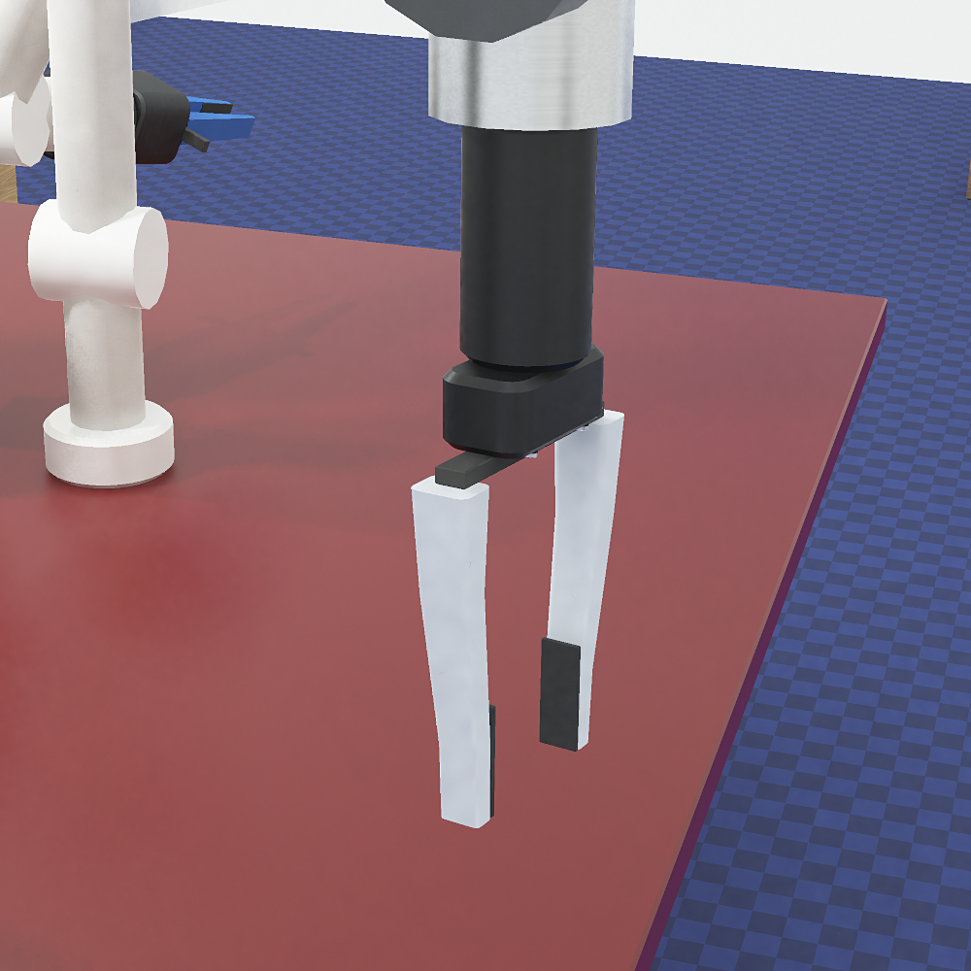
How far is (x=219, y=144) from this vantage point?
4.68m

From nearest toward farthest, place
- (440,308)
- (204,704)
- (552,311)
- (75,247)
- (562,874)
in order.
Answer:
(552,311), (562,874), (204,704), (75,247), (440,308)

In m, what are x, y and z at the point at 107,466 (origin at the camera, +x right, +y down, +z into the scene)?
(-0.246, -0.012, 1.356)

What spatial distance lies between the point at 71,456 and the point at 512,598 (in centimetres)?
32.3

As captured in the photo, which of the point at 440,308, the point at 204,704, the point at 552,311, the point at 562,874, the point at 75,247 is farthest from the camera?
the point at 440,308

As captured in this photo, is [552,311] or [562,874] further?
[562,874]

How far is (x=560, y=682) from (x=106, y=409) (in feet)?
2.27

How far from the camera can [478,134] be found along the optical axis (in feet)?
2.09

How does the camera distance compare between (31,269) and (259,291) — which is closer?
(31,269)

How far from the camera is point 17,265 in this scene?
1.80 meters

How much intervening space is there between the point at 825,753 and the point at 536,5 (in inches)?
70.66

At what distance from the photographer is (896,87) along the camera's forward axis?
17.593ft

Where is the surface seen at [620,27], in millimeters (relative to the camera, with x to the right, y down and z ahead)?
(40, -136, 622)

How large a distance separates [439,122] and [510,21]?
4373 millimetres

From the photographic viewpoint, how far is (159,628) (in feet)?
3.90

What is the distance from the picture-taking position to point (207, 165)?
4507 mm

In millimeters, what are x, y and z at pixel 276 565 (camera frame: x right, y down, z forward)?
(-127, 49, 1266)

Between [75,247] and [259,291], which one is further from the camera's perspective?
[259,291]

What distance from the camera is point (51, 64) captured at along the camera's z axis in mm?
1288

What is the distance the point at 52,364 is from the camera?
157.7cm

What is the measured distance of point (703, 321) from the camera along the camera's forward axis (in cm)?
170.3

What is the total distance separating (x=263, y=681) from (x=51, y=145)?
464mm

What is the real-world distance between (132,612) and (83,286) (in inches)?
9.28
